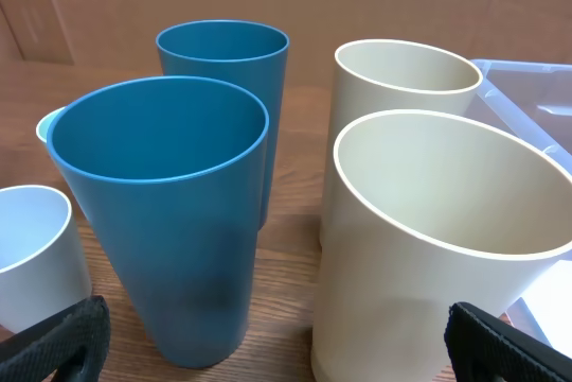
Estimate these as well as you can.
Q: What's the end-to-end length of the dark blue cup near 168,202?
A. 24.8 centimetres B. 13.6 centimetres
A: B.
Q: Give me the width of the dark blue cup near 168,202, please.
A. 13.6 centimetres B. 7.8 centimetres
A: B.
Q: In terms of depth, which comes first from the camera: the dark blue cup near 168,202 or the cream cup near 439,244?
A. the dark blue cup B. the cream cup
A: B.
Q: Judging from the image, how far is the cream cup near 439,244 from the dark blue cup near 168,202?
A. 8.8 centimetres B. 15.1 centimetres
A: A.
